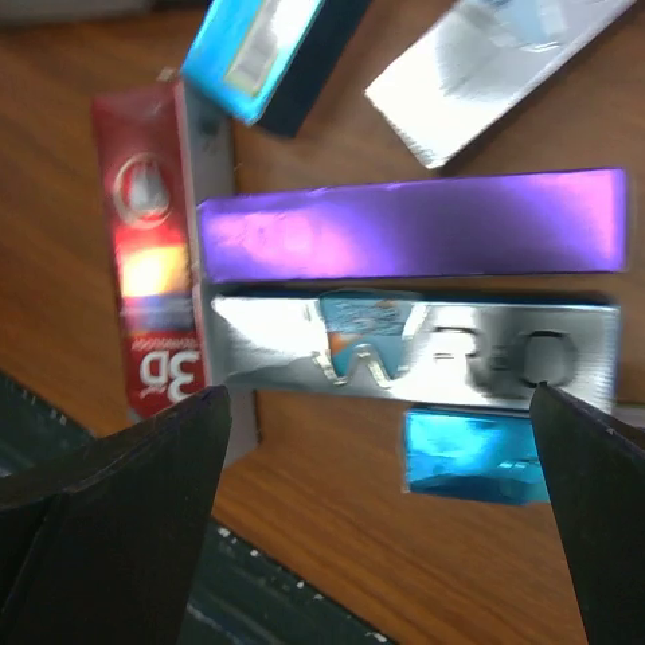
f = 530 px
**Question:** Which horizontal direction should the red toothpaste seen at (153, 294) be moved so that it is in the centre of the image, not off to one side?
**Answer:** Right.

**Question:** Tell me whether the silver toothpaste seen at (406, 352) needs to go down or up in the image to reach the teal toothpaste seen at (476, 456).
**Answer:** Down.

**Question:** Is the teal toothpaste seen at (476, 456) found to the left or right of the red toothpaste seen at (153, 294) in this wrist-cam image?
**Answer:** Right.

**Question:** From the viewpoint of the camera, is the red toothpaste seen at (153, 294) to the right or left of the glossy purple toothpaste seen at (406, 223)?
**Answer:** Left.

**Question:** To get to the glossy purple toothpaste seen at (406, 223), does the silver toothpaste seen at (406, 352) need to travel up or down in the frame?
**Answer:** Up.

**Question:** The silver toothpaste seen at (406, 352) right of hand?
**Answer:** Yes.

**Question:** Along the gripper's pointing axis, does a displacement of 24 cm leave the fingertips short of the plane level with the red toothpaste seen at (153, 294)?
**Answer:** No.

